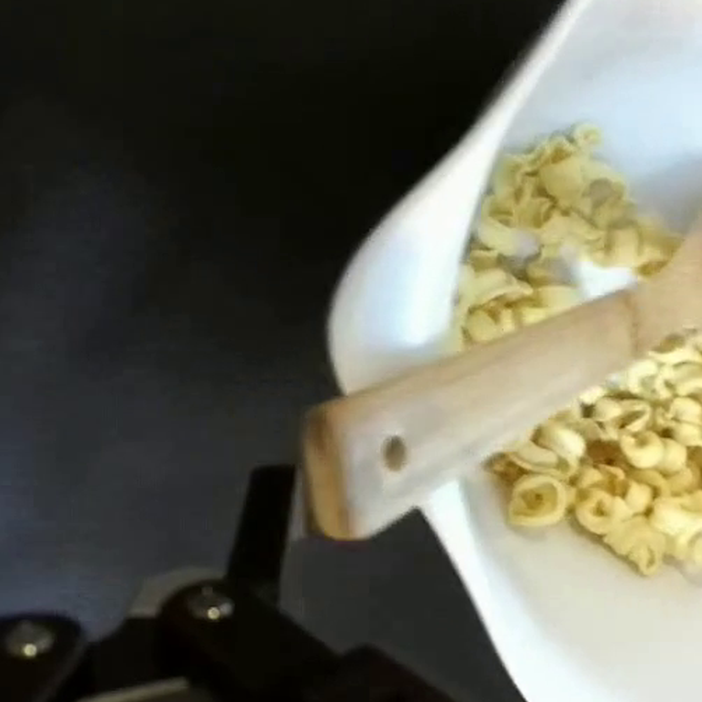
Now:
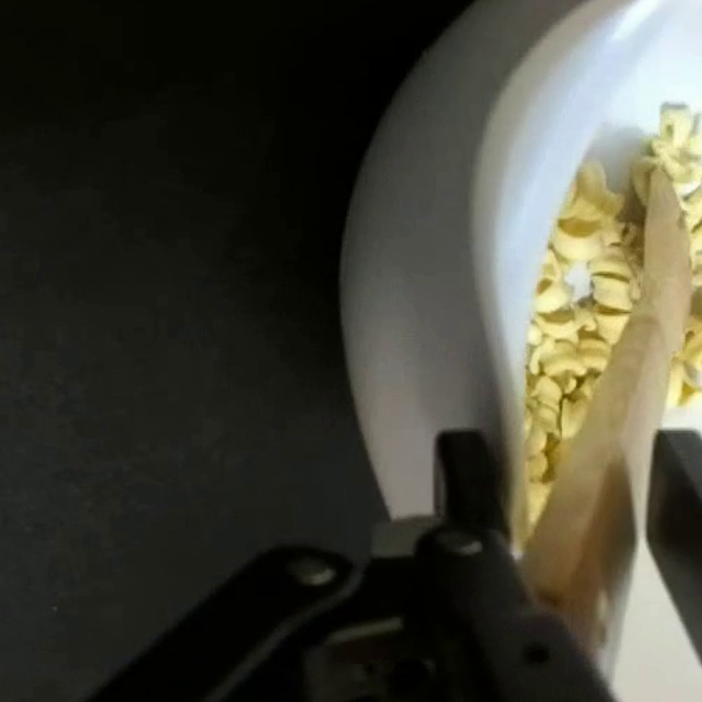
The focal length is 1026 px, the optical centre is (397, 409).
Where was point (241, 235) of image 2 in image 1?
hidden
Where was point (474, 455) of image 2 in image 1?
on the gripper
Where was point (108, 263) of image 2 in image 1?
[282, 349]
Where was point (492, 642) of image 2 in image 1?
on the gripper
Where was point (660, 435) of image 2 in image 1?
moved
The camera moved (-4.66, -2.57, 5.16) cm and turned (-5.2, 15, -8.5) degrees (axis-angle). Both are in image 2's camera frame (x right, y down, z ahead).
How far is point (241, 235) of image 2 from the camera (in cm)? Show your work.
Same point in image 1: hidden, so can't triangulate
Estimated depth ≈ 30.7 cm
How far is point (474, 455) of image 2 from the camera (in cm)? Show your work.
Same point in image 1: it moves with the camera, so can't triangulate
Estimated depth ≈ 15.6 cm
